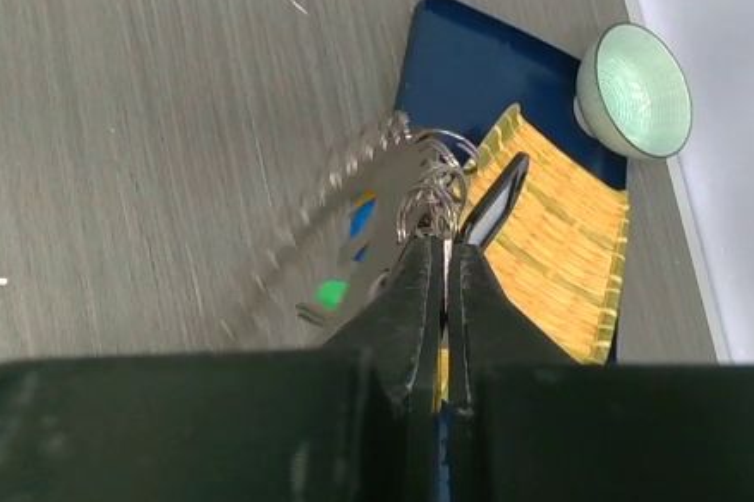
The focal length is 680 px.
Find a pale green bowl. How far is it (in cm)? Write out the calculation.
Position in the image: (634, 102)
Edges: (633, 24), (633, 157)
Apparent span = 157 − 24 = 133 px
Real span ≈ 11.1 cm
Distance from the camera = focal length × real span / apparent span = 680 × 11.1 / 133 = 56.8 cm
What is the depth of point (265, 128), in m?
0.426
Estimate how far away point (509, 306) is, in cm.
10.1
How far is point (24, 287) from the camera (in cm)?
34.0
